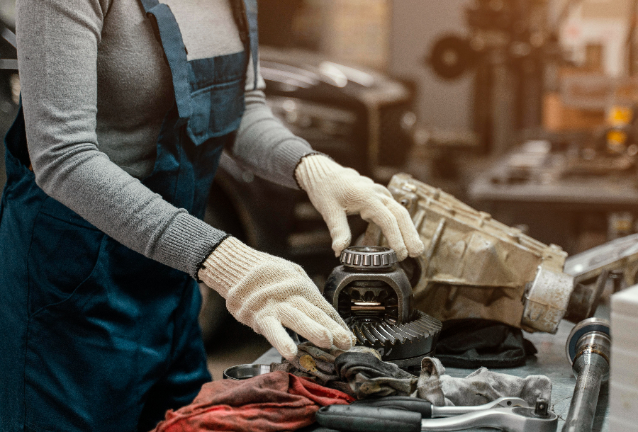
the glove ribbed cuff @ x=228, y=265 vs the white knit glove @ x=273, y=298, which is bigger irl
Answer:
the white knit glove
Looking at the white knit glove @ x=273, y=298, how wide is it?
Answer:
93 mm
What is the length of the metal gear assembly @ x=381, y=306 at its widest or tallest, whichever is longer?
Answer:
176 mm
Next, the distance between the white knit glove @ x=273, y=298 and the metal gear assembly @ x=381, y=306.
Answer:
189 mm
